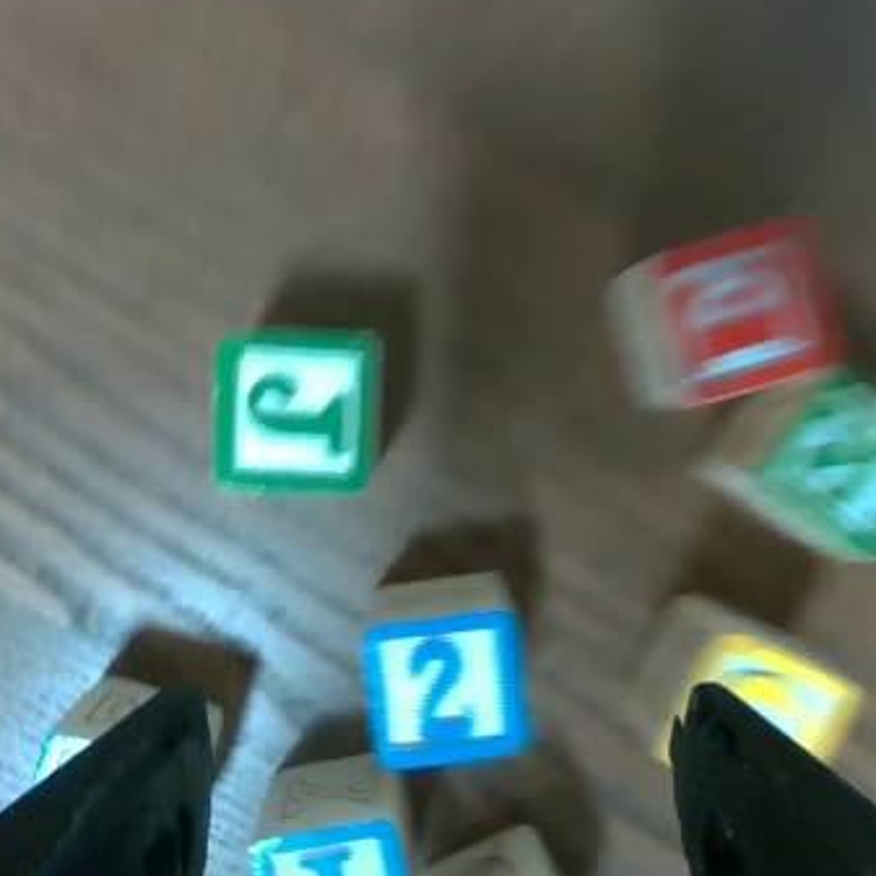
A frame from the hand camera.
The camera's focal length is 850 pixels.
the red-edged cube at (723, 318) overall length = 4.4 cm
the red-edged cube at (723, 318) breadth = 3.1 cm
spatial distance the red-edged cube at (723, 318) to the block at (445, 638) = 8.2 cm
